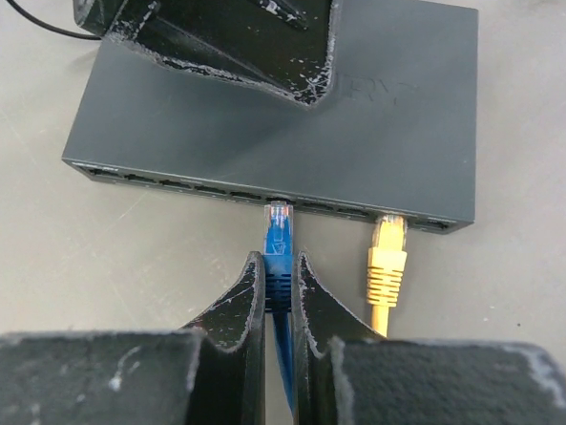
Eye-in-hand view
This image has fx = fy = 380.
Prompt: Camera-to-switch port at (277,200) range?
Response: Around 5.9 inches

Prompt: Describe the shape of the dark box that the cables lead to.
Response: It is a flat rectangular box.

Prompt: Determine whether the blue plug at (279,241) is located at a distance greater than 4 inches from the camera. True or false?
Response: True

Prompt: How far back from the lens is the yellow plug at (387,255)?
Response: Around 5.7 inches

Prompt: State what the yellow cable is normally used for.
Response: It is normally used to connect devices to a wired computer network.

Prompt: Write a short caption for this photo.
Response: Gripper holding a blue network cable at a switch

